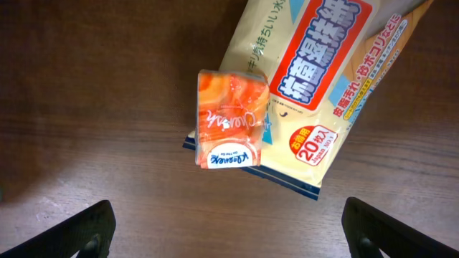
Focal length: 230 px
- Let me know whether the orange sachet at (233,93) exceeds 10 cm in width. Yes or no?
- no
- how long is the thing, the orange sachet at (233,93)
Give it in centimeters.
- 7.3 cm
